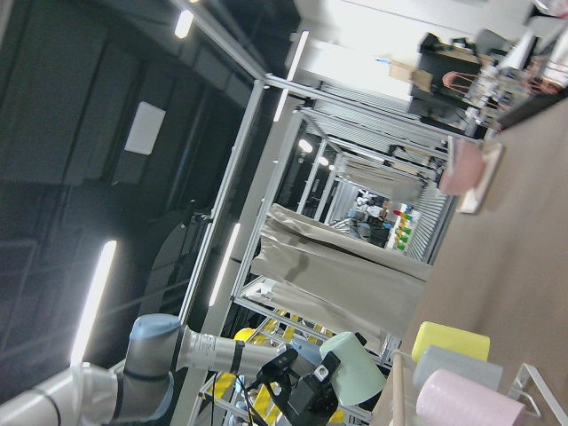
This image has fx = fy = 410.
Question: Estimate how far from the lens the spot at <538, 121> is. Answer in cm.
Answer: Estimated at 96.4 centimeters.

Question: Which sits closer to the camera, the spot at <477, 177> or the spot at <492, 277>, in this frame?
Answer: The spot at <492, 277> is nearer.

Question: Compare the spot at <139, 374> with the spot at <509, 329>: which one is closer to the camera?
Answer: Pretty sure it's the spot at <509, 329>.

